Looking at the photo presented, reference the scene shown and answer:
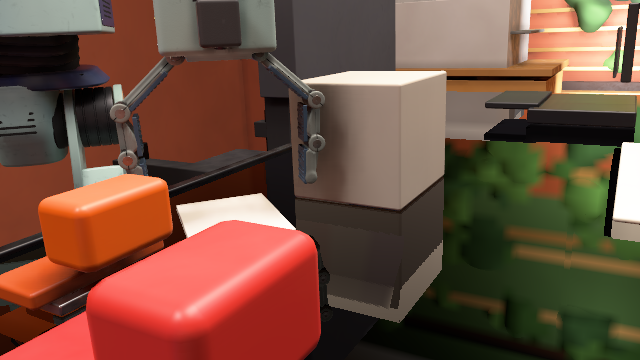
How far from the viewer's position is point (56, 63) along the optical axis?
0.904 m

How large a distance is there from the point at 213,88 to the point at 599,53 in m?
2.202

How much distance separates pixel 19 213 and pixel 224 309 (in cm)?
260.3

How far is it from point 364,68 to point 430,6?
1.172 metres

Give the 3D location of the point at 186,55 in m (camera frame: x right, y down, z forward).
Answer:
(-0.107, -0.100, 0.427)

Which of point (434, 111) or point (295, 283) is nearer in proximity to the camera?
point (295, 283)

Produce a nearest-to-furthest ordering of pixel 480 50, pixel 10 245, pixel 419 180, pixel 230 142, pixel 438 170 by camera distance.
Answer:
pixel 10 245 → pixel 419 180 → pixel 438 170 → pixel 480 50 → pixel 230 142

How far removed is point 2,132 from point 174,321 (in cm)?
91.7

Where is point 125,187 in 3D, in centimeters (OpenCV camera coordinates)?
(-12.6, 0.5, 34.5)

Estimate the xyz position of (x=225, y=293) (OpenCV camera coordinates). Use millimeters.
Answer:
(-26, 32, 149)

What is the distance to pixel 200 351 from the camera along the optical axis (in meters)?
0.139

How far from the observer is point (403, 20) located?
2346 mm

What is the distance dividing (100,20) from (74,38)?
0.367 feet

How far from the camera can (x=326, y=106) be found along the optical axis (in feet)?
1.689

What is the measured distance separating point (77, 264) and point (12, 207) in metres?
2.370

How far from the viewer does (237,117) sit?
11.993 feet

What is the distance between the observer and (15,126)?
2.951ft

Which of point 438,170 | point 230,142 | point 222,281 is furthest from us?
point 230,142

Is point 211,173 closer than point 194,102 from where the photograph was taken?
Yes

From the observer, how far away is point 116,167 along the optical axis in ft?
3.153

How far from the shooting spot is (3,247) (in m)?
0.443

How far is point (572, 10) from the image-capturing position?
2.570 meters

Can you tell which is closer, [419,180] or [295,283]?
[295,283]
